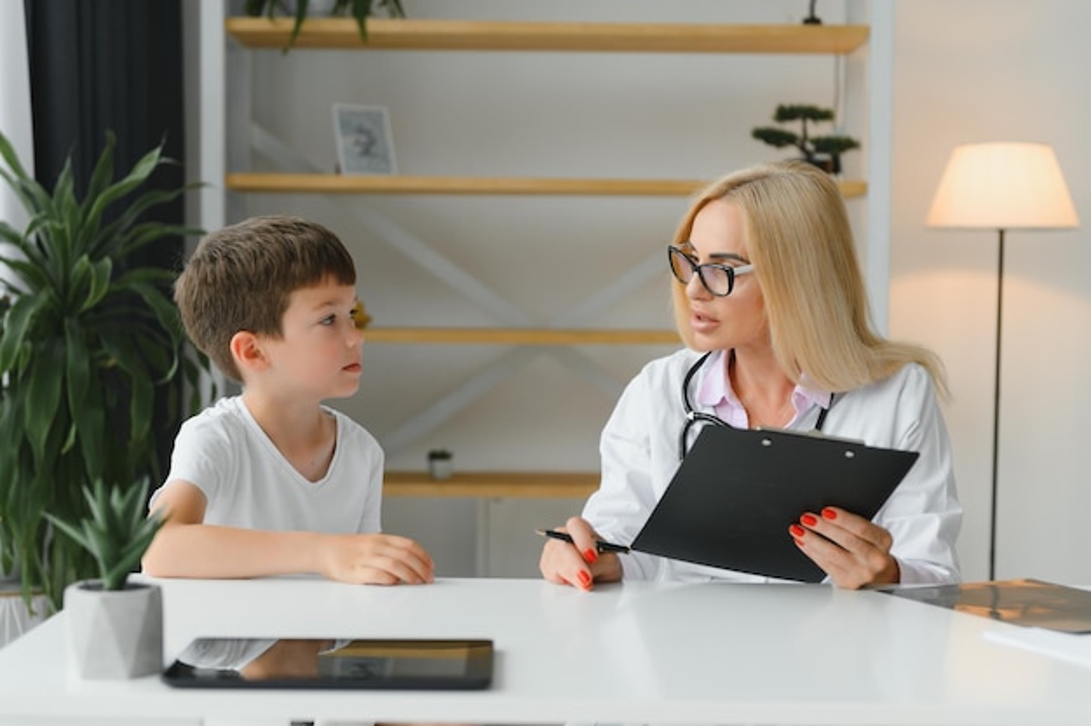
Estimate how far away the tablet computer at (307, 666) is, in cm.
117.9
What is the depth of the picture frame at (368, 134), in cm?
362.3
